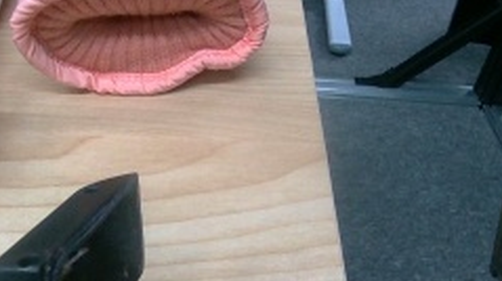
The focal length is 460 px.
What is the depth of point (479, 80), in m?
1.260
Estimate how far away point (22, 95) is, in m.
0.192
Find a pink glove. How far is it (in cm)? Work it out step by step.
Pixel: (141, 11)
Edge pixels: (15, 11), (265, 11)
Size in pixels = 265 - 15 = 250 px
True size ≈ 9.3 cm
Distance = focal length · true size / size in pixels = 460 · 9.3 / 250 = 17.1 cm
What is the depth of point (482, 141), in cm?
115.0
